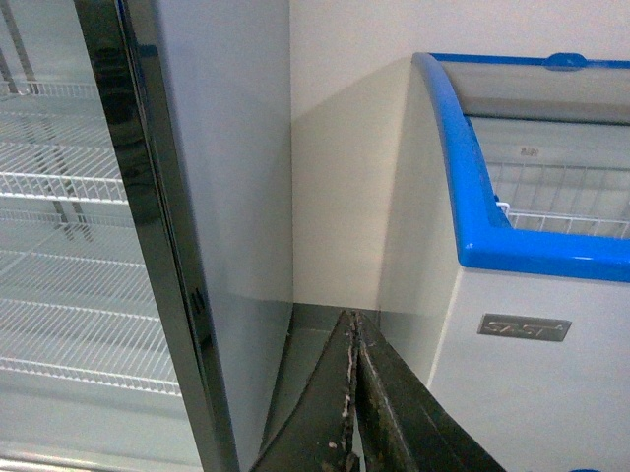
point-to-point distance the spot at (192, 93)–the spot at (590, 216) (centimetres): 78
the spot at (306, 102) z distance from camera (centimetres): 77
the spot at (623, 361) compared to the spot at (306, 115), nearer: spot at (623, 361)
